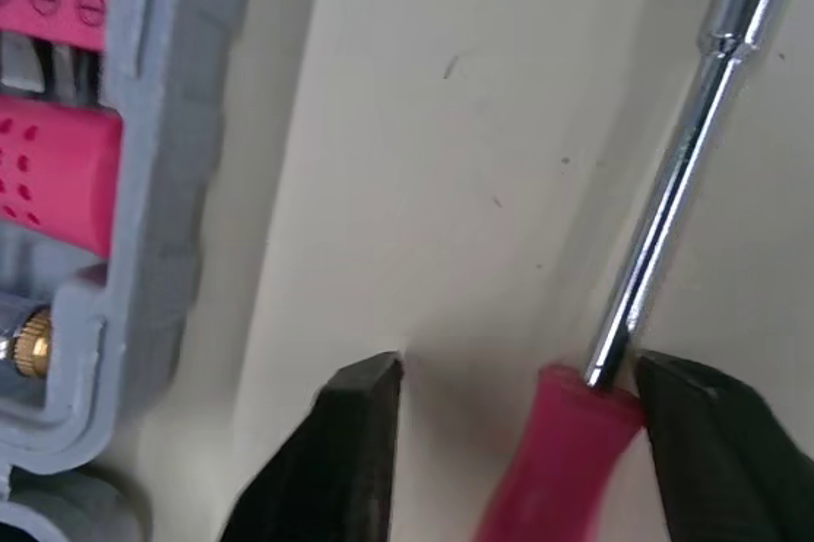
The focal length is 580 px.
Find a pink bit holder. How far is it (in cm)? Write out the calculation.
Position in the image: (60, 151)
Edges: (49, 236), (62, 105)
Size in the image = sqrt((62 - 49)^2 + (236 - 105)^2) = 132 px
Real size ≈ 2.0 cm
Depth = focal length * real size / size in the image = 580 * 2.0 / 132 = 8.8 cm
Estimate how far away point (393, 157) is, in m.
0.097
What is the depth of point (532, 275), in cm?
9.8
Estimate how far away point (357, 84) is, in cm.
9.5
